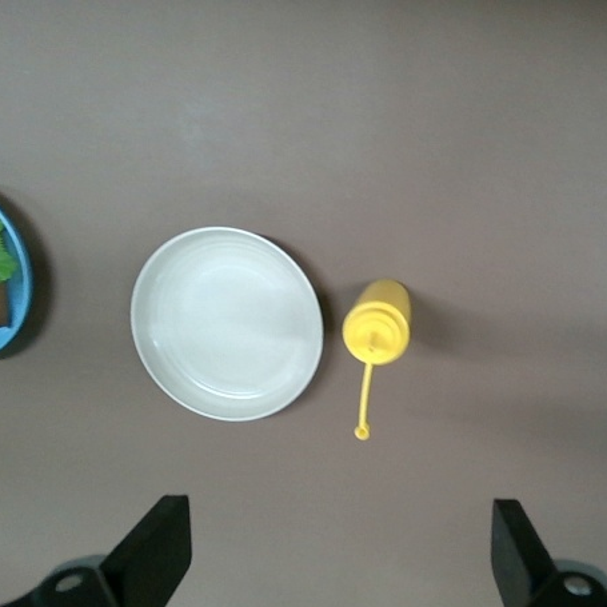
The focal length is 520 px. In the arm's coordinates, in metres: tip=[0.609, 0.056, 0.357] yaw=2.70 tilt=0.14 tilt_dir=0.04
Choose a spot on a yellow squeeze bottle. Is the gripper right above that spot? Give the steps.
Yellow squeeze bottle: at (378, 326)
Spot straight below the gripper: (399, 351)
Error right in the picture ≈ -0.014 m
Error up in the picture ≈ 0.019 m
Picture right, in the arm's axes = (cos(yaw), sin(yaw)) = (cos(2.70), sin(2.70)) = (-0.904, 0.427)
Picture up, in the arm's axes = (-sin(yaw), cos(yaw)) = (-0.427, -0.904)
Move = error right * picture right + error up * picture up = -0.014 * (-0.904, 0.427) + 0.019 * (-0.427, -0.904) = (0.005, -0.023) m
New position = tip + move = (0.609, 0.056) + (0.005, -0.023) = (0.614, 0.033) m
Length of the move = sqrt(0.005^2 + (-0.023)^2) = 0.024 m
Lined up (within 0.02 m)? 0.024 >= 0.02, so no
